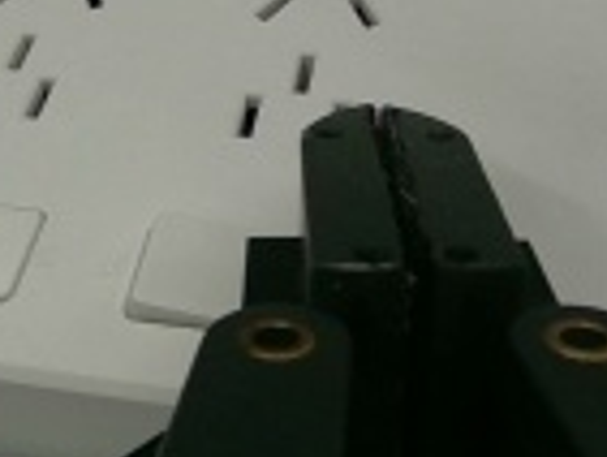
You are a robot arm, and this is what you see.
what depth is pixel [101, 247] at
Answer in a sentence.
It's 0.118 metres away.
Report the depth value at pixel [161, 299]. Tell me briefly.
0.112 metres or so.
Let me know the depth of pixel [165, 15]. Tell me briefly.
Looks like 0.142 metres.
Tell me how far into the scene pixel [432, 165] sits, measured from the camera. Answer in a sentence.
It's roughly 0.091 metres from the lens.
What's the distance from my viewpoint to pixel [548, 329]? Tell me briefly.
Looks like 0.073 metres.
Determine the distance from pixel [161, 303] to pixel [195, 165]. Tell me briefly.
roughly 0.021 metres
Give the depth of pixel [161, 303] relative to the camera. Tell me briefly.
Approximately 0.112 metres.
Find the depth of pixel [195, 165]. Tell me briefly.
0.124 metres from the camera.
